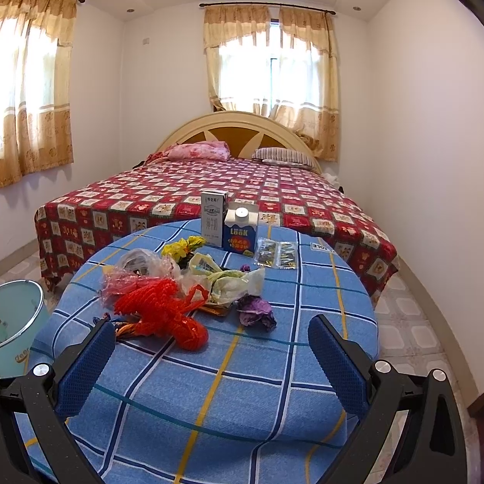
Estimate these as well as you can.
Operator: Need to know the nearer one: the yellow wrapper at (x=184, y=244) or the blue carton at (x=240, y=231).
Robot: Should be the yellow wrapper.
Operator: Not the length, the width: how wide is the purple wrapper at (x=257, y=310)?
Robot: Roughly 57mm.
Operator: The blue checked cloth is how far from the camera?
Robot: 237mm.
